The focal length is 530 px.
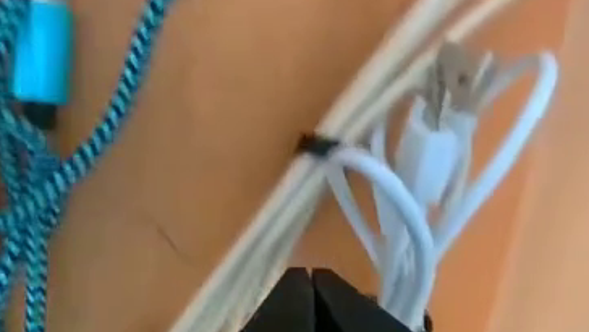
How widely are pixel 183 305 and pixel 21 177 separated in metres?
0.045

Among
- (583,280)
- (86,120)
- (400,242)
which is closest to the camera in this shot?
(86,120)

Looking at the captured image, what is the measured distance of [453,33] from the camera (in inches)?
4.81

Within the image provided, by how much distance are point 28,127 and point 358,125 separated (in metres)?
0.067

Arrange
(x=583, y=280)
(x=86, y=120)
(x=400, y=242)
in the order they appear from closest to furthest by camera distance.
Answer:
(x=86, y=120) < (x=400, y=242) < (x=583, y=280)

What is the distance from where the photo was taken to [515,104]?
136 mm

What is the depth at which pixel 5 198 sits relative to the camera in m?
0.099

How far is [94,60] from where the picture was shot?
0.099 meters

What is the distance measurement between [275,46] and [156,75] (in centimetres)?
2.5

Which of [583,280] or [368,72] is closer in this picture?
[368,72]

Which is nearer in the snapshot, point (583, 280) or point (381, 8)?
point (381, 8)

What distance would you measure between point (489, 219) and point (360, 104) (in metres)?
0.052

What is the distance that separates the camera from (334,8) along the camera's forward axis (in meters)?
0.113

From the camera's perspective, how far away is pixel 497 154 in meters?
0.131

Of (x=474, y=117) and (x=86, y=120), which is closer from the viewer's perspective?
(x=86, y=120)

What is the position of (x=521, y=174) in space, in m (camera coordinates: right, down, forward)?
(0.059, 0.002, 0.140)

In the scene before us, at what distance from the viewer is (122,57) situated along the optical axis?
0.328 feet

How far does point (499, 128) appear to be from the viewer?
136 millimetres

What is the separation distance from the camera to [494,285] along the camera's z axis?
0.482 feet

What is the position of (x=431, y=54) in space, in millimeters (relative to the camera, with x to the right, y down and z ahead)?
(30, -25, 120)

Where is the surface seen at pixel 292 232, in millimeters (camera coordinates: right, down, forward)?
(-1, 15, 119)

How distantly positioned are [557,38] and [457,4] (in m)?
0.032

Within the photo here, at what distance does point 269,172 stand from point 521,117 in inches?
2.47
